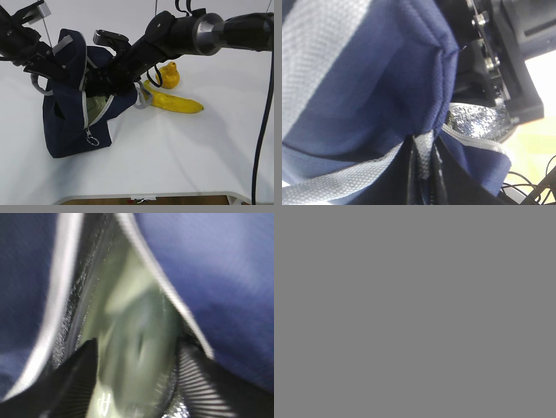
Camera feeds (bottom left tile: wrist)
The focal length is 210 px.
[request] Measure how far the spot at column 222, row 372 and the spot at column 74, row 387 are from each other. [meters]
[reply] 0.057
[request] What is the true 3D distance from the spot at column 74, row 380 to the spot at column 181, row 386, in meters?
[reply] 0.055
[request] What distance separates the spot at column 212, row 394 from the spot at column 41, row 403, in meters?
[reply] 0.054
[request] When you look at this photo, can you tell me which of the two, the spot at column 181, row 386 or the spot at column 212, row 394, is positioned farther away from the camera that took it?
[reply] spot at column 181, row 386
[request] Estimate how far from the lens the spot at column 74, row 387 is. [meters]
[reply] 0.080
